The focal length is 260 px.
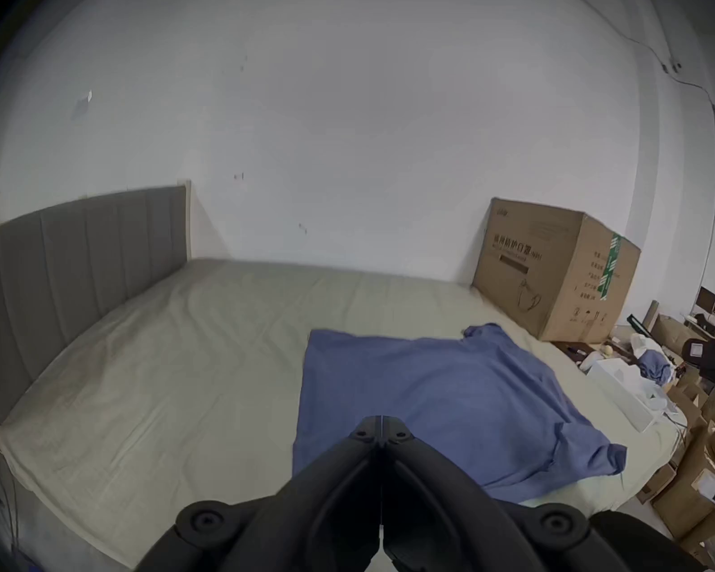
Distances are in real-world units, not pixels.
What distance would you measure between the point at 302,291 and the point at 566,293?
0.943 m

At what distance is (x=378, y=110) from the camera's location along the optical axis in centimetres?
99.6

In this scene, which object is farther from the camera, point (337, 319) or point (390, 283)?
point (390, 283)

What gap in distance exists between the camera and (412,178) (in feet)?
3.675

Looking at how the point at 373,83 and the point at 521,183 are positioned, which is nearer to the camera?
the point at 373,83

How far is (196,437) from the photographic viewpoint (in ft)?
0.975

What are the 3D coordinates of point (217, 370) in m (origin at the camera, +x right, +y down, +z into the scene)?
(-0.286, 0.162, 0.450)

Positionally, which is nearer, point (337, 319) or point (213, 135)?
point (337, 319)

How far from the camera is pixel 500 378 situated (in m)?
0.530

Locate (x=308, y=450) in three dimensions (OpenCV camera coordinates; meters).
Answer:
(-0.078, 0.237, 0.319)

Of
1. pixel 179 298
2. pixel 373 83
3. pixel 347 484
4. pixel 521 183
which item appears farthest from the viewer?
pixel 521 183

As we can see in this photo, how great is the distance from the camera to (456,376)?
52.2 centimetres

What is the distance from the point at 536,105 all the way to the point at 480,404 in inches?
61.94

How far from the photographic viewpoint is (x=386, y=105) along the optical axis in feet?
3.241

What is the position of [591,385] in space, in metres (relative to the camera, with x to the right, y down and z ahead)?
(0.696, 0.285, 0.501)

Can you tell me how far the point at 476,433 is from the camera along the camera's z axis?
0.366 m

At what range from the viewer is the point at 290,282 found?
0.961m

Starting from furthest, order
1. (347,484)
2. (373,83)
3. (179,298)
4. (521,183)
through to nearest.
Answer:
(521,183) > (373,83) > (179,298) > (347,484)

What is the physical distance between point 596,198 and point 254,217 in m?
2.094

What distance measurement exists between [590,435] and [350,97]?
1433 mm

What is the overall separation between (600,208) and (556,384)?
1.586 meters

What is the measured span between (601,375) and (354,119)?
1359 millimetres

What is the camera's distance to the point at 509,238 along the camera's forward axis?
3.352 ft
